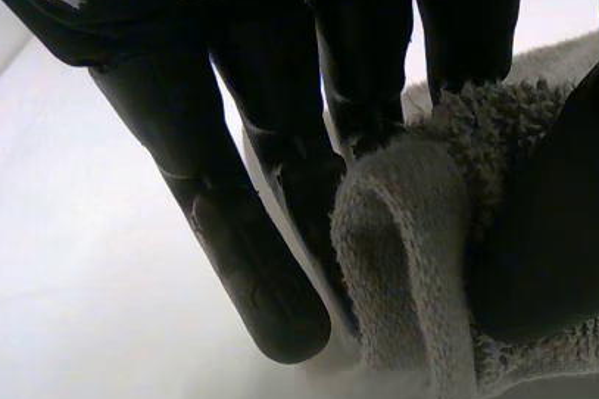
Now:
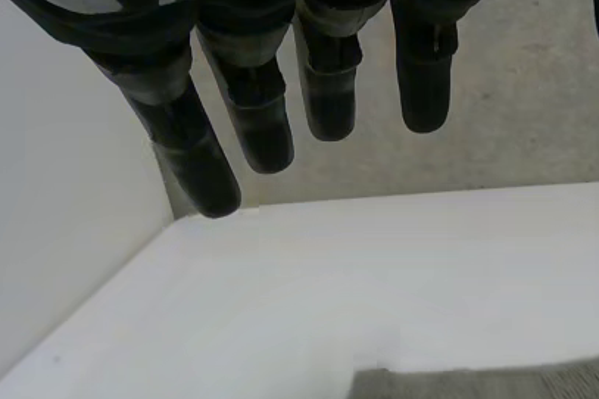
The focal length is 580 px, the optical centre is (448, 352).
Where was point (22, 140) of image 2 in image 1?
out of view
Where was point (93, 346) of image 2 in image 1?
[9, 127]
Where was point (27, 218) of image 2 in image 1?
out of view
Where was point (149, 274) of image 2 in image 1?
[38, 69]
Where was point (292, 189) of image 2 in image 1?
out of view
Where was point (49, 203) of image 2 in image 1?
out of view
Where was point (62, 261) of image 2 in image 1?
out of view
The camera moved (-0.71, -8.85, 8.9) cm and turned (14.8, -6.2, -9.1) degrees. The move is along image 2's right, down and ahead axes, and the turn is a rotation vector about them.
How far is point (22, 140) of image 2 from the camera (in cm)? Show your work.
Match in image 1: out of view, so can't triangulate
Estimated depth ~ 40.1 cm
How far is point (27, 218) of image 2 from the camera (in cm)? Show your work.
Match in image 1: out of view, so can't triangulate
Estimated depth ~ 39.8 cm
